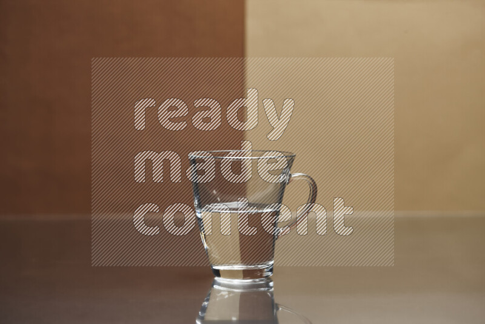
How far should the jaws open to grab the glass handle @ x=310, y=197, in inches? 1.0
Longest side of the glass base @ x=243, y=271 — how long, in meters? 0.047
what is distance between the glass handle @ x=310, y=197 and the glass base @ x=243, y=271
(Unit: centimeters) 8.3
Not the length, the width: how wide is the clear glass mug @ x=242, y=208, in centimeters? 8.8
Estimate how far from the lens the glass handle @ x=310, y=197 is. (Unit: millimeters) 684
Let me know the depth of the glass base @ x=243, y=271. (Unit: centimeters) 65.5
